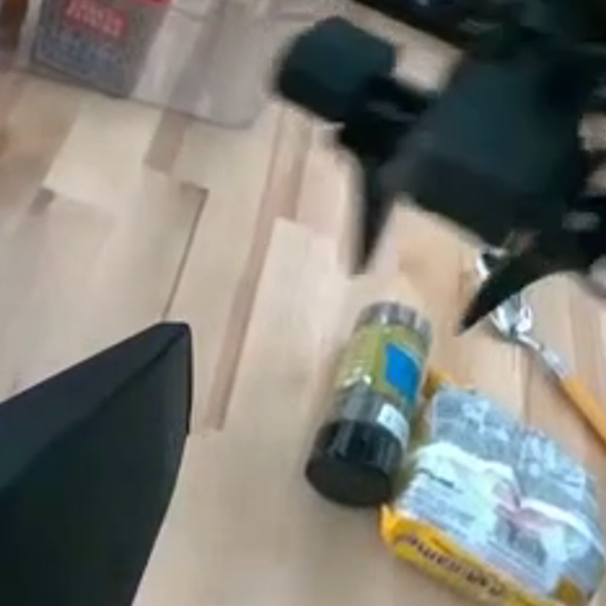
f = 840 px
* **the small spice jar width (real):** 4.8 cm
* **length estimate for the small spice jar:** 11.1 cm
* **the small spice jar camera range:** 41.6 cm
